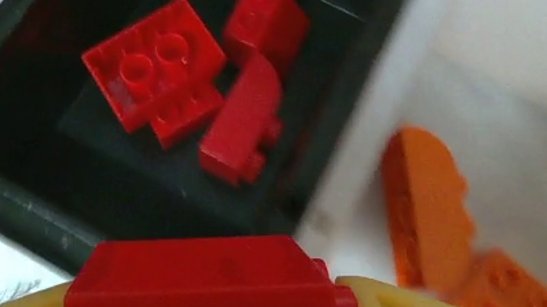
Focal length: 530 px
camera to the orange lego at 431,226 distance pls
Measure in meters.
Looks like 0.195 m.
Depth estimate for the white bin at 508,57, please. Measure in meters.
Maybe 0.229 m.
Find the true width of the orange lego at 431,226. Measure in meters.
0.031 m wide.
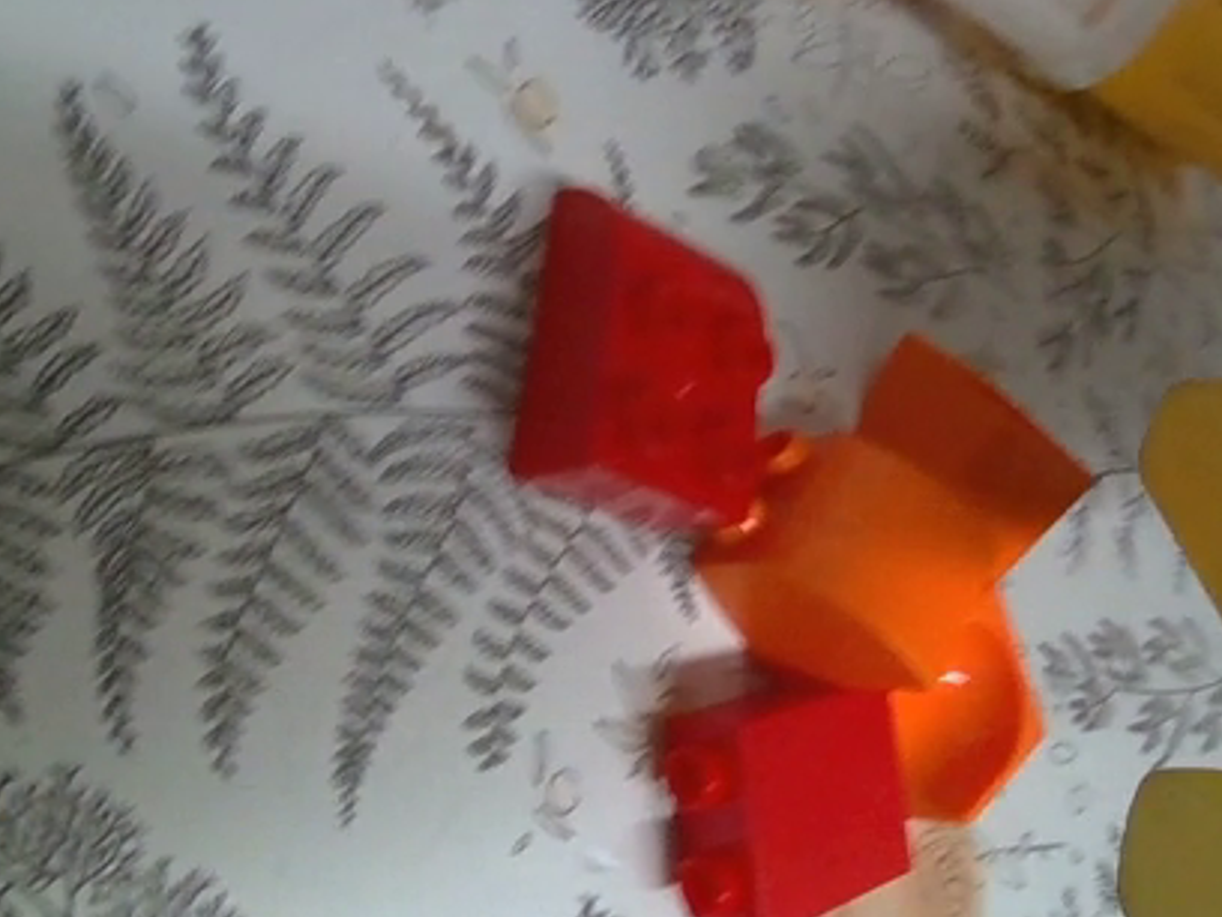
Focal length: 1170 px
camera to the orange block at 852,588 distance pls
Measure in meters.
Looks like 0.174 m.
Find the true width of the orange block at 852,588. Measure in meters.
0.035 m wide.
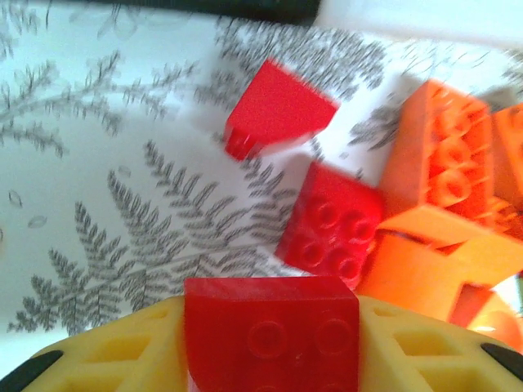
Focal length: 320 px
camera to the orange block at 436,184 distance pls
Measure in meters.
Looks like 0.121 m.
